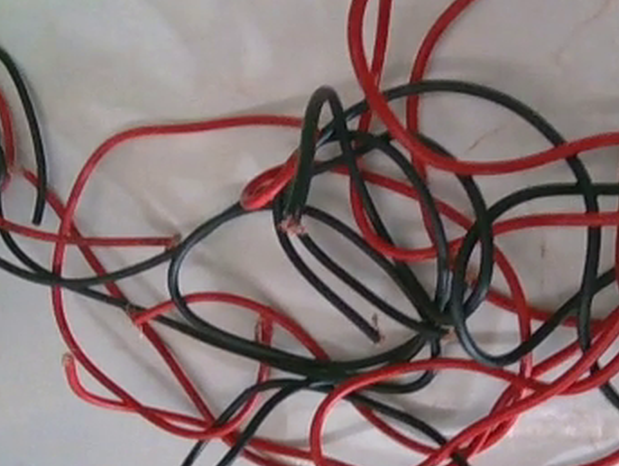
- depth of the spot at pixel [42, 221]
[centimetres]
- Roughly 28.6 cm from the viewpoint.
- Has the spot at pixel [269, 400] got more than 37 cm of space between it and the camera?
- no
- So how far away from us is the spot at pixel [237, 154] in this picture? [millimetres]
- It's about 235 mm away.
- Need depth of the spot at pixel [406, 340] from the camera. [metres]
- Estimated at 0.216 m.
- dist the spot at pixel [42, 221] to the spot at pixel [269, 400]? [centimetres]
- That's roughly 11.8 cm.
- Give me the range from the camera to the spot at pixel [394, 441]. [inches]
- It's 8.9 in away.
